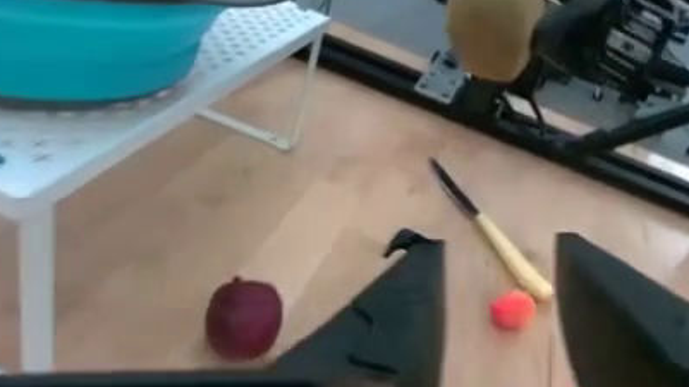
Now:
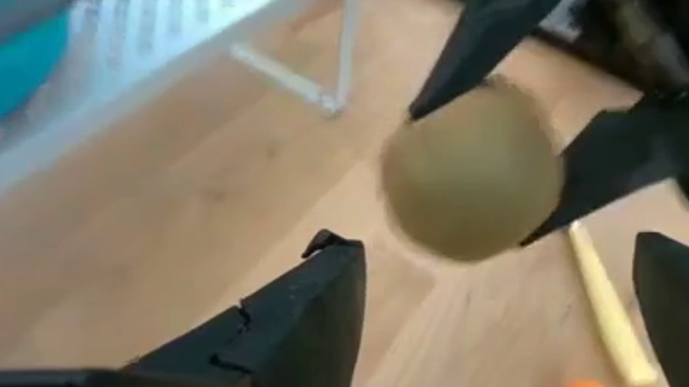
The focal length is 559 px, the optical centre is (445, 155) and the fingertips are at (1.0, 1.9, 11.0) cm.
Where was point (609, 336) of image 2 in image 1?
[520, 272]
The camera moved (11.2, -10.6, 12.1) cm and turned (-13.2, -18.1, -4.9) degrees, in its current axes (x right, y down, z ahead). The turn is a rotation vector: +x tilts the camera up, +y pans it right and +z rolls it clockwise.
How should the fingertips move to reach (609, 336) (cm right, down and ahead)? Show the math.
In image 1: (520, 272)
Lens distortion: small
Without the rotation = (520, 272) rotated by (13.2, 18.1, 4.9) degrees = (705, 160)
Disparity in y = 160 − 336 = -176 px
Pixels from centre = 160 − 155 = 5 px
Depth = (focal length × move down − pixels from centre × move ahead) / disparity = (559 × (-10.6) − 5 × 12.1) / (-176) = (-5925.4 − 60.5) / (-176) = -5985.9 / (-176) = 34.0 cm
Right of the camera = (x − centre x) × depth / focal length = (609 − 445) × 34.0 / 559 = 10.0 cm
Down from the camera = (y − centre y) × depth / focal length = (336 − 155) × 34.0 / 559 = 11.0 cm
From the fingertips = (right, down, depth) − fingertips = (10.0, 11.0, 34.0) − (1.0, 1.9, 11.0) = (9.0, 9.1, 23.0) cm
Would closing now pinch that exact spot? no
